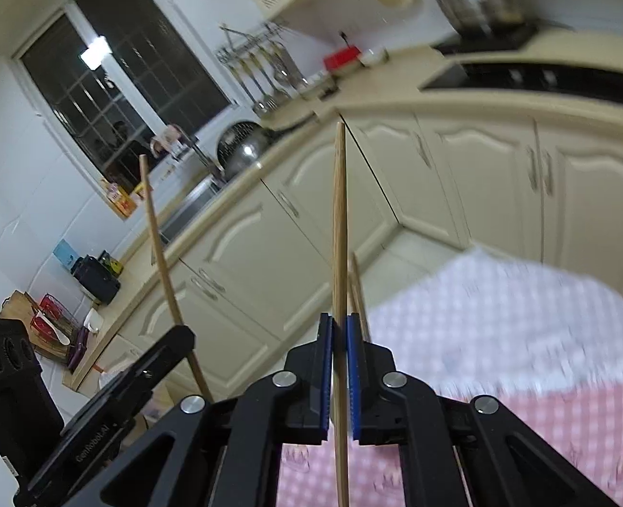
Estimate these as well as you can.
<question>From the camera's point of view, is pixel <477, 109> or pixel <465, 169> farther away?</question>
<answer>pixel <465, 169></answer>
<question>What depth would a depth sensor at the camera report for pixel <169, 111> (feet)? Number only.</question>
<answer>4.6</answer>
<question>Could you work out the distance between pixel <168, 96> and pixel <477, 109> (feet)? Number only.</question>
<answer>5.0</answer>
<question>For this image, is the camera closer to pixel <325, 133> or not, when compared with pixel <255, 61>? Return a boolean.</question>
<answer>true</answer>
<question>How far off is pixel <320, 22> from whoever took this picture (feet)? Number only.</question>
<answer>4.7</answer>
<question>Determine whether pixel <168, 96> is positioned at a distance of less than 8 ft from the camera. Return a boolean.</question>
<answer>true</answer>
